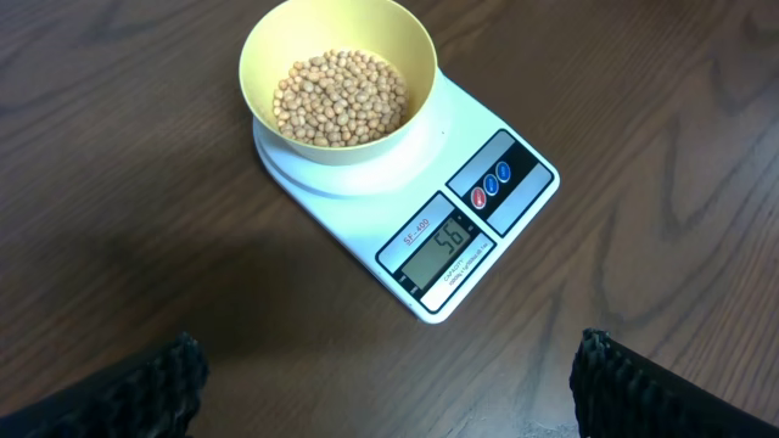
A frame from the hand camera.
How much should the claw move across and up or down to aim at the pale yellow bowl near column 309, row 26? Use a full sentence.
In the wrist camera view, aligning the jaws with the pale yellow bowl takes a move of 5.7 cm to the left and 7.2 cm up.
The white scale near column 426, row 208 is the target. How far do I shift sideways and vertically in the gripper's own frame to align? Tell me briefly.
Go 2.4 cm to the right and 4.2 cm down.
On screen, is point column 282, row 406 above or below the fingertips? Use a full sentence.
Point column 282, row 406 appears below the fingertips in the camera image.
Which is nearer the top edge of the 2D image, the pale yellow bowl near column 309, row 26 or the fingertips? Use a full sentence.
The pale yellow bowl near column 309, row 26 is closer to the top edge than the fingertips.
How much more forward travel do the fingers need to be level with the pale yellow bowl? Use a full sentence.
The remaining forward travel before the fingers are even with the pale yellow bowl is 23.1 cm.
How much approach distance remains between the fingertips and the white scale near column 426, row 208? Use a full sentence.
To be level with the white scale, the gripper must still advance 17.9 cm.
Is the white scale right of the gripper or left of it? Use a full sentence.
Relative to the end effector, the white scale falls on the right.
